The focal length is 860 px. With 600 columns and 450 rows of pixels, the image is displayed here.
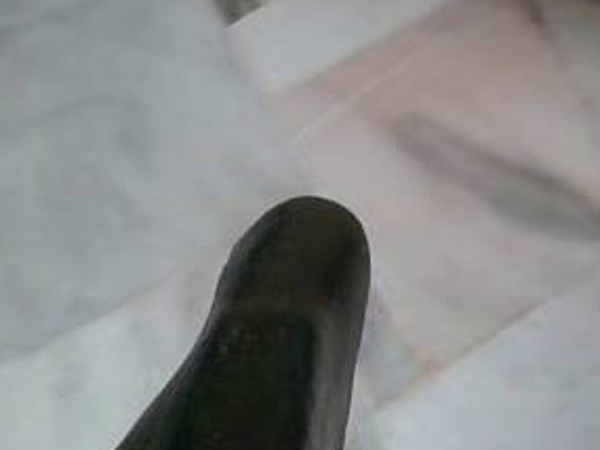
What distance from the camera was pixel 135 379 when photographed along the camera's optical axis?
2.498 ft

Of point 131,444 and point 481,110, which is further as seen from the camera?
point 481,110

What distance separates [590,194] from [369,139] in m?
0.215

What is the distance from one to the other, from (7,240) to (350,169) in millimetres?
327

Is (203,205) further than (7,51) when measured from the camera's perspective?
No

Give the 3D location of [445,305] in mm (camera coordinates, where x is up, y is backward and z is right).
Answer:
(-70, -731, 126)

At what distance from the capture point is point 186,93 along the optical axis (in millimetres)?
876

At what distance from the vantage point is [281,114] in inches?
33.32

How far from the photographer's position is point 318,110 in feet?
2.759

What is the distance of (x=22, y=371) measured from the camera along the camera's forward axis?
787mm

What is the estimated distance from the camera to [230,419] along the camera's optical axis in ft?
0.210

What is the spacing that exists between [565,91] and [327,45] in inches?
9.56

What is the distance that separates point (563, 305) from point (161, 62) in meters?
0.470

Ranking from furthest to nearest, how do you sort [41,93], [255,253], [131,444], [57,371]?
[41,93] > [57,371] > [255,253] > [131,444]

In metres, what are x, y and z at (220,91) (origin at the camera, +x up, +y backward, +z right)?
(0.133, -0.870, -0.076)

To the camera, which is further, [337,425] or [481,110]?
[481,110]

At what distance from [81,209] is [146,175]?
68mm

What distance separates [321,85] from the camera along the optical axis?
33.54 inches

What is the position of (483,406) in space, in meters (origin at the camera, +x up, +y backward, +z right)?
(-0.149, -0.685, 0.150)

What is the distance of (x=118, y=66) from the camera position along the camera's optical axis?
0.903m

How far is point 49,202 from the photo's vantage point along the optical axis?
0.857 metres

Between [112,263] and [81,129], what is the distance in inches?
5.97

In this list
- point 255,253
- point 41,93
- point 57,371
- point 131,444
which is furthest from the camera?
point 41,93
